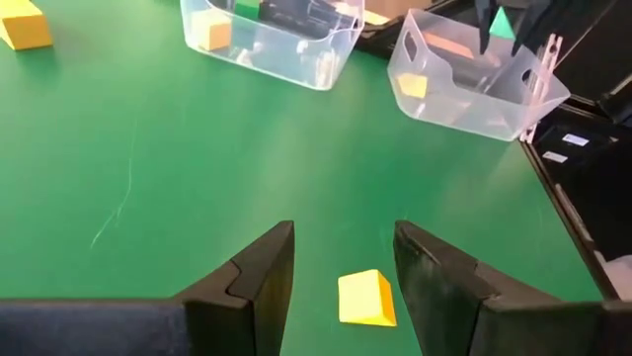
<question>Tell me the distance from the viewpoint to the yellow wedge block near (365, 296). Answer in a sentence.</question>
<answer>The yellow wedge block near (365, 296) lies at roughly 20.9 centimetres from the camera.</answer>
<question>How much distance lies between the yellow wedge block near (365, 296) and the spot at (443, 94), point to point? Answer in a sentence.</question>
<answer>Measured point to point, the yellow wedge block near (365, 296) and the spot at (443, 94) are 25.8 centimetres apart.</answer>
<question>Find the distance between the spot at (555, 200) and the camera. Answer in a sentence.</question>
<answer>Along the camera's viewing axis, the spot at (555, 200) is 37.4 centimetres out.</answer>
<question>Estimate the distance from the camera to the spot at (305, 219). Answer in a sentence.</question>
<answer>In camera coordinates, the spot at (305, 219) has a depth of 25.4 centimetres.</answer>
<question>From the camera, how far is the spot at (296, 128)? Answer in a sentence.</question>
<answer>From the lens, the spot at (296, 128) is about 32.1 centimetres away.</answer>
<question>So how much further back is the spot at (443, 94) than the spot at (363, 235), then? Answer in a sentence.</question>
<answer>The difference in camera distance, the spot at (443, 94) minus the spot at (363, 235), is 10.4 centimetres.</answer>
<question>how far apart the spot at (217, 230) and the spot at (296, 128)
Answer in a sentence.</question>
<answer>Between the spot at (217, 230) and the spot at (296, 128), the distance is 13.9 centimetres.</answer>
